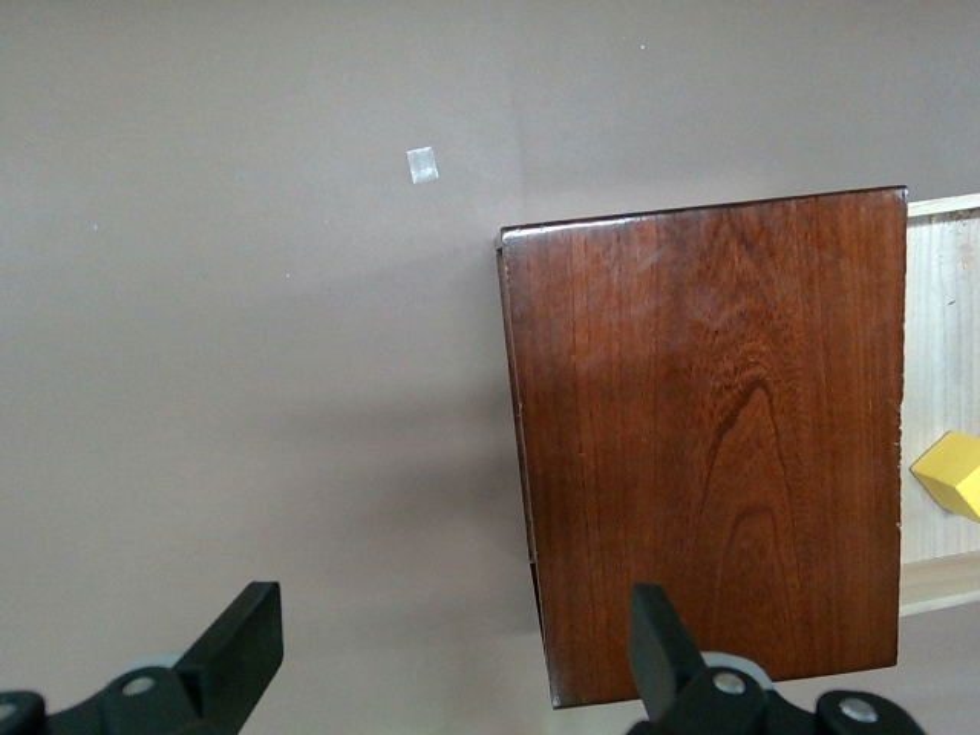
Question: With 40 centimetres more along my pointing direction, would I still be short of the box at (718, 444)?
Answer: No

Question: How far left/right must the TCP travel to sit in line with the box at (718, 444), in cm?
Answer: 15.9 to the right

